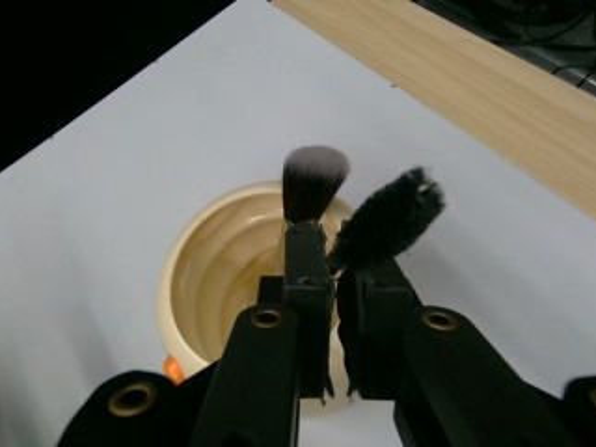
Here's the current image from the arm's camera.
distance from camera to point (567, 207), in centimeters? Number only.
24.9
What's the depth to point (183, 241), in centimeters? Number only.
18.1
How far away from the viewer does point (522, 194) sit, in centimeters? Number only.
25.8
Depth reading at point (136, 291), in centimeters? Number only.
28.9
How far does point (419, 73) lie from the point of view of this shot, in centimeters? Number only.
34.6
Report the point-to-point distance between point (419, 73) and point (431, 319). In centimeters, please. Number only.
31.9
